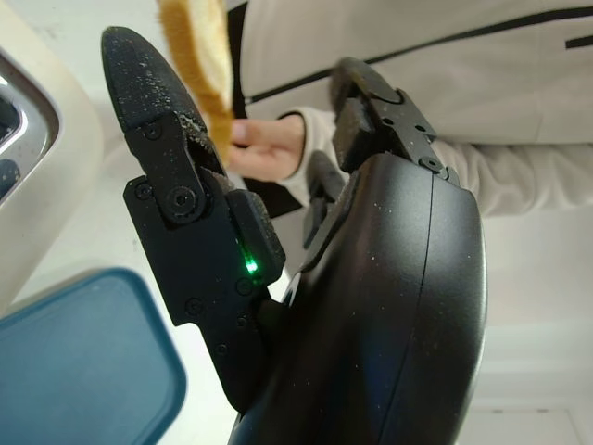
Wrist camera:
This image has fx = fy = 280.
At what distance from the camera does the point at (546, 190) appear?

Maybe 37 centimeters.

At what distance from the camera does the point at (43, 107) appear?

Maybe 10 centimeters.

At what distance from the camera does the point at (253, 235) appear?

Maybe 7 centimeters.

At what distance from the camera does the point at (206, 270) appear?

Maybe 7 centimeters.

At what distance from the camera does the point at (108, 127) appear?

Maybe 30 centimeters.

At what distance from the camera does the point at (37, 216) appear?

Maybe 9 centimeters.

